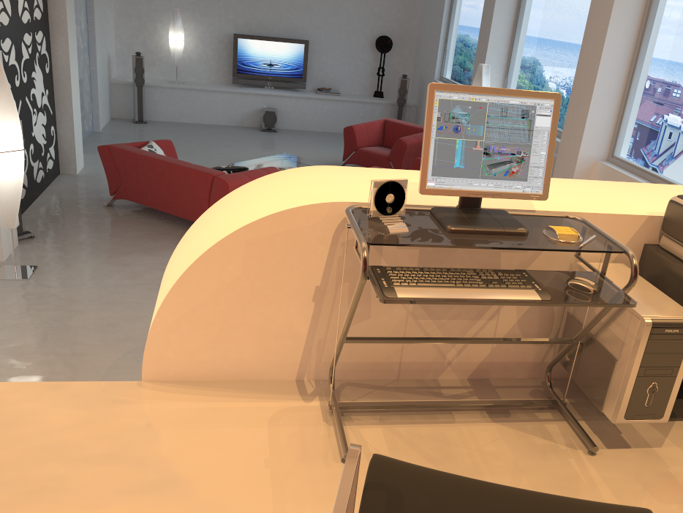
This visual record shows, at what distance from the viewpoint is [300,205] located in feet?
7.49

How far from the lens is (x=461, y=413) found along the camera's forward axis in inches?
95.7

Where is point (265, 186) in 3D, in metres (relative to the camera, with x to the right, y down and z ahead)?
(-0.30, -0.28, 2.58)

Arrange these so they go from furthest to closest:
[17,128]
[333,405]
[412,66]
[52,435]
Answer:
[412,66], [17,128], [333,405], [52,435]

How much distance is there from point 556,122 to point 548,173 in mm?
168

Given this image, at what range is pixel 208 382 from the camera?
8.13 feet

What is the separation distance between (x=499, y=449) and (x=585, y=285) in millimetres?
664

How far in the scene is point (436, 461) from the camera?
217 cm

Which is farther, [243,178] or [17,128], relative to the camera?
[243,178]

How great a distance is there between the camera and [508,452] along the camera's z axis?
2.24m

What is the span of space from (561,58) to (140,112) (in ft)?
23.7

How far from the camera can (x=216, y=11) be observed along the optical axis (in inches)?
460

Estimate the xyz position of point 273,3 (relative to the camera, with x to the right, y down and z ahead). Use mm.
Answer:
(-1233, -4570, 11763)

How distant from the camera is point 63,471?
1.97 meters

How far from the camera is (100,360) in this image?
14.3ft

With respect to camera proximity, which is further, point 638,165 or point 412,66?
point 412,66

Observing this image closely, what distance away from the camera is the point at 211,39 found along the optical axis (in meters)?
11.9

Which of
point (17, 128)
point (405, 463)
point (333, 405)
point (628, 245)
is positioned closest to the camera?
point (405, 463)

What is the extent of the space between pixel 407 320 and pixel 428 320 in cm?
9

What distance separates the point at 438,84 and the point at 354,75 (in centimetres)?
1080

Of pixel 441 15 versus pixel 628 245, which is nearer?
pixel 628 245

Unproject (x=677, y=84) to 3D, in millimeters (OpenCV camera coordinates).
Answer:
(2719, -1390, 5205)

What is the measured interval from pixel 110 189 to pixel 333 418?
548 cm
